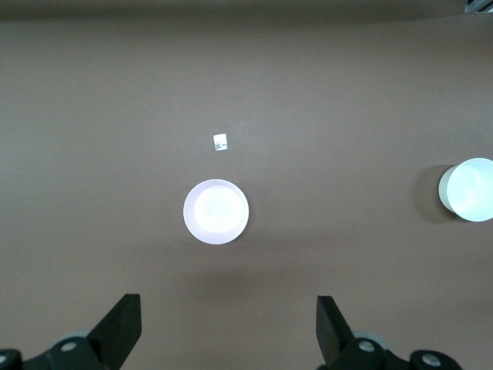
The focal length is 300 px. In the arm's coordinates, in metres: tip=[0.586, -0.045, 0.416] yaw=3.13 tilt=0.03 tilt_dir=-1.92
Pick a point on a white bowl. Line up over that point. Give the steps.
White bowl: at (216, 204)
Spot straight below the gripper: (241, 208)
Gap right in the image ~ -0.050 m
Gap up in the image ~ 0.005 m
Image right, in the arm's axes = (cos(yaw), sin(yaw)) = (cos(3.13), sin(3.13)) = (-1.000, 0.012)
Image up, in the arm's axes = (-sin(yaw), cos(yaw)) = (-0.012, -1.000)
Move = gap right * image right + gap up * image up = -0.050 * (-1.000, 0.012) + 0.005 * (-0.012, -1.000) = (0.050, -0.006) m
Target = tip + move = (0.586, -0.045) + (0.050, -0.006) = (0.636, -0.051) m
Length of the move = sqrt(0.050**2 + (-0.006)**2) = 0.050 m
Lined up already (within 0.02 m)? 0.050 >= 0.02, so no
